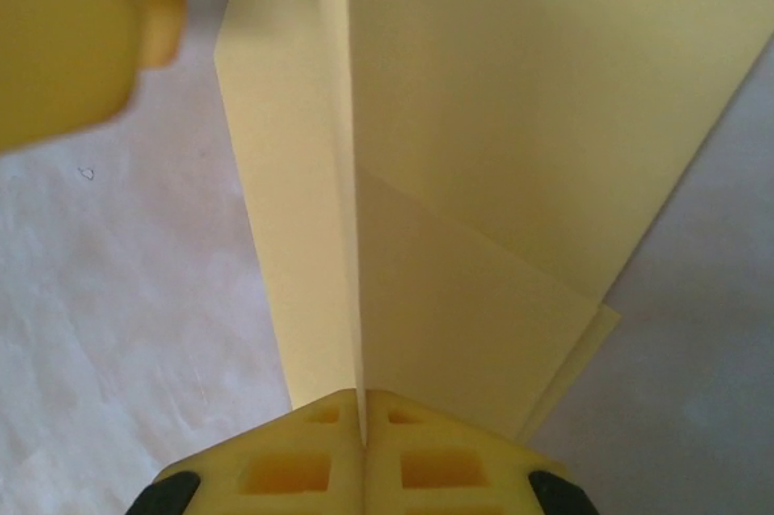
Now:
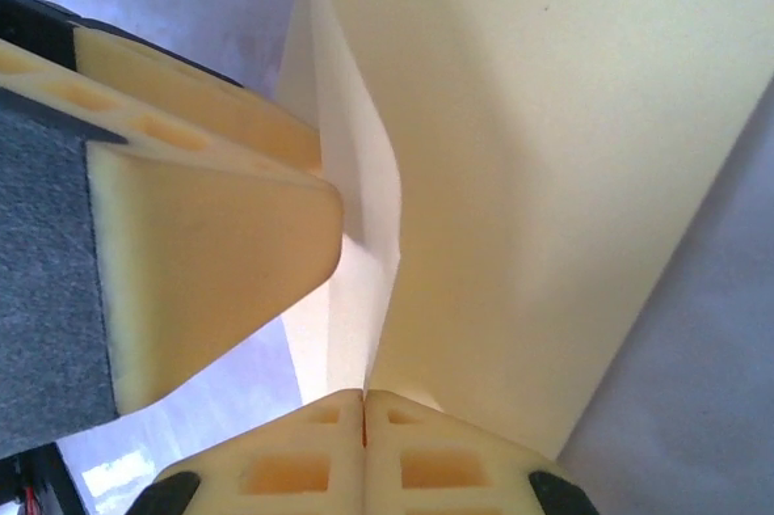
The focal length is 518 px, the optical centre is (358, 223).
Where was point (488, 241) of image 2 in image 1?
[598, 47]
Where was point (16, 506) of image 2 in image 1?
out of view
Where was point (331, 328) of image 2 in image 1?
[349, 168]
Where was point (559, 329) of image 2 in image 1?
[676, 140]
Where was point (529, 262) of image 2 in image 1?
[650, 68]
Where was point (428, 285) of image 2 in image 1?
[504, 103]
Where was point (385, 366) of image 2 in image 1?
[424, 206]
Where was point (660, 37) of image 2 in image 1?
out of view
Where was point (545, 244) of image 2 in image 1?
[674, 46]
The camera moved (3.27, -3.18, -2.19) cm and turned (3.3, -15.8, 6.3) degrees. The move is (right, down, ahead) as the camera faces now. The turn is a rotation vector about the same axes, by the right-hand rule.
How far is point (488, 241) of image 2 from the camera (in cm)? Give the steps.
In image 1: (598, 47)
Lens distortion: small
Corrected for the turn = (598, 47) rotated by (-3.3, 15.8, -6.3) degrees = (769, 13)
Shift in x = 769 - 488 = 281 px
Pixels from centre = 769 - 358 = 411 px
Depth = (focal length * move right - pixels from centre * move ahead) / shift = (518 * 3.27 - 411 * (-2.19)) / 281 = (1693.86 - (-900.09)) / 281 = 2593.95 / 281 = 9.2 cm
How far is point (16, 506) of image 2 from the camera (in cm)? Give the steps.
In image 1: out of view, so can't triangulate
Depth by eye ~ 37.4 cm
